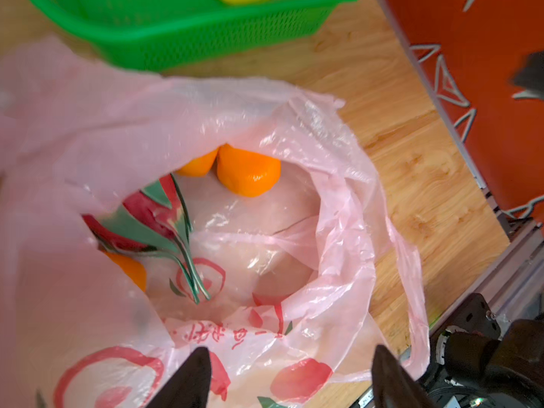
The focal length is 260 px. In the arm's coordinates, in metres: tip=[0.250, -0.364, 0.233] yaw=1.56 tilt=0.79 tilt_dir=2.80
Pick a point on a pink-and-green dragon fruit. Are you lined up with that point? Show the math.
Pink-and-green dragon fruit: at (151, 215)
Where the gripper would land if lowered vertically: (233, 320)
Offset right in the picture ≈ -0.076 m
Offset up in the picture ≈ 0.082 m
Picture right, in the arm's axes = (cos(yaw), sin(yaw)) = (cos(1.56), sin(1.56)) = (0.011, 1.000)
Picture up, in the arm's axes = (-sin(yaw), cos(yaw)) = (-1.000, 0.011)
Move = offset right × picture right + offset up × picture up = -0.076 × (0.011, 1.000) + 0.082 × (-1.000, 0.011) = (-0.083, -0.075) m
New position = tip + move = (0.250, -0.364) + (-0.083, -0.075) = (0.167, -0.439) m
Length of the move = √((-0.083)² + (-0.075)²) = 0.112 m
Lined up (within 0.02 m)? 0.112 ≥ 0.02, so no
